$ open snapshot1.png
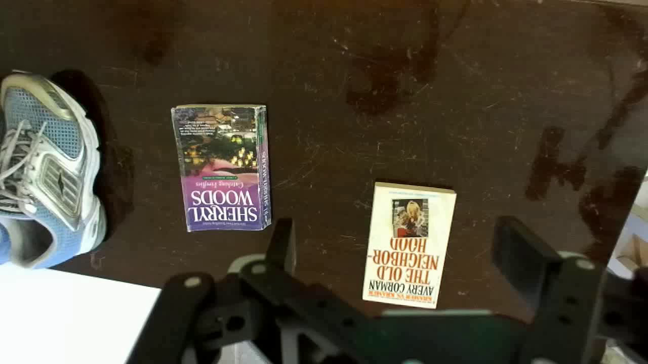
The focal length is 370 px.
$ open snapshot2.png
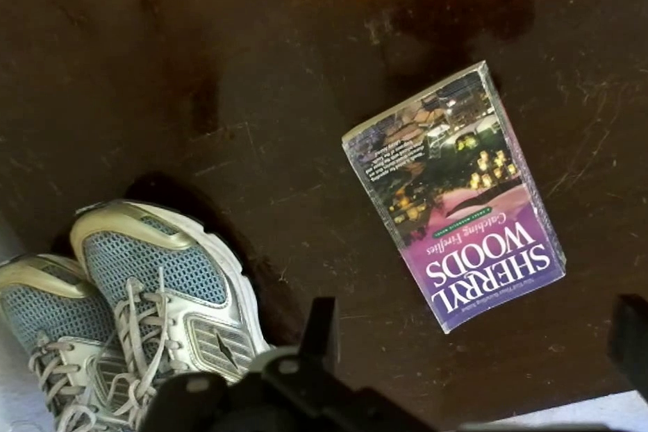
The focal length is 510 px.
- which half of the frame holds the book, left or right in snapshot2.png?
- right
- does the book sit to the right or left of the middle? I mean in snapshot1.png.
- left
